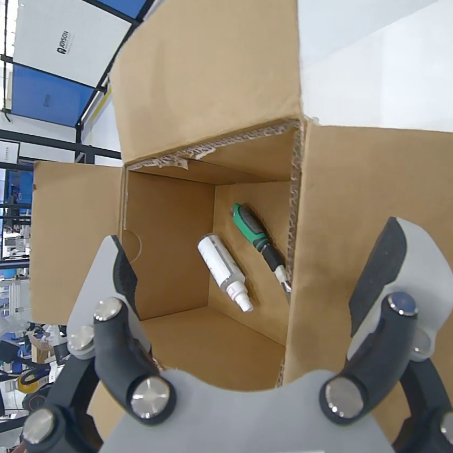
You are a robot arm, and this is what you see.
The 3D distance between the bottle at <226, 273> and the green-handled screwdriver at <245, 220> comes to 3.4 inches.
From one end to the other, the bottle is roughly 5.2 inches.
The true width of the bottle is 1.5 inches.
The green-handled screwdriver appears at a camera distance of 14.4 inches.
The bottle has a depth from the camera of 15.3 inches.
